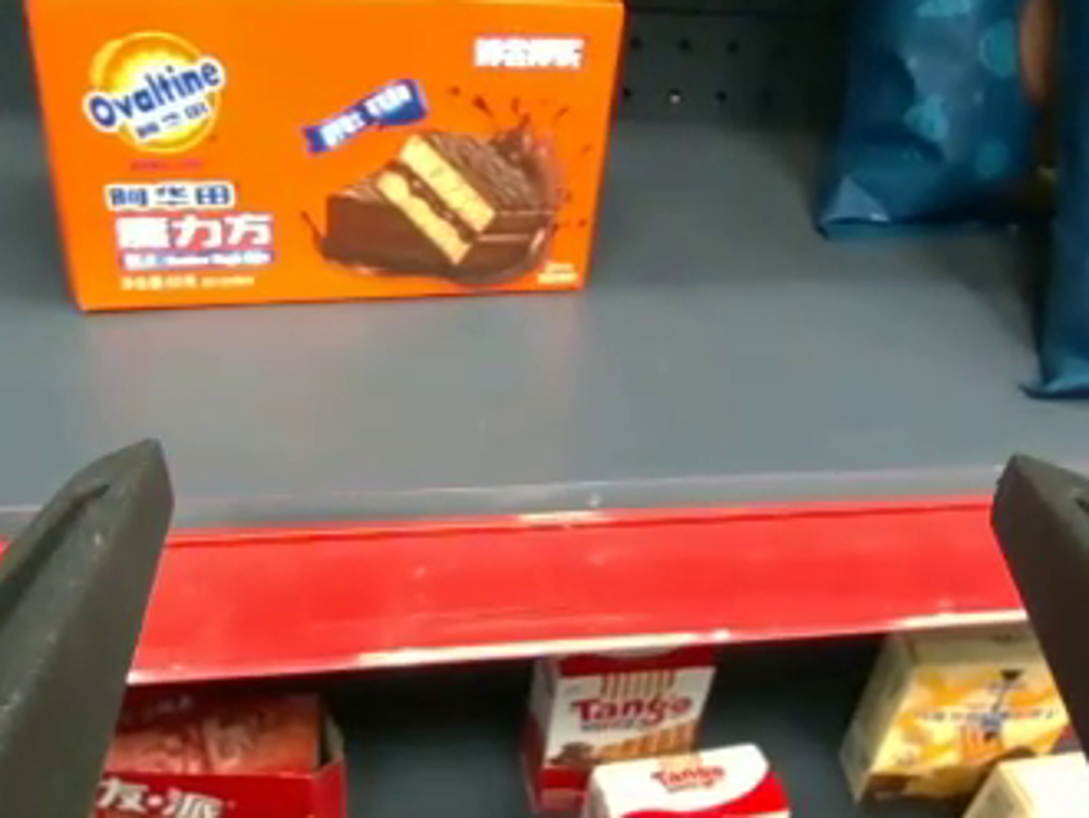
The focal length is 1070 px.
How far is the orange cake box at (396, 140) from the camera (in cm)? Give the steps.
Physical size ≈ 17.2 cm
Edges: (49, 129), (606, 147)
Apparent size = sqrt((606 - 49)^2 + (147 - 129)^2) = 557 px
Distance from the camera = focal length * physical size / apparent size = 1070 * 17.2 / 557 = 33.0 cm
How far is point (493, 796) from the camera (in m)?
0.67
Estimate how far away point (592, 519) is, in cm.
30.5
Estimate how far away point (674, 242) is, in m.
0.43
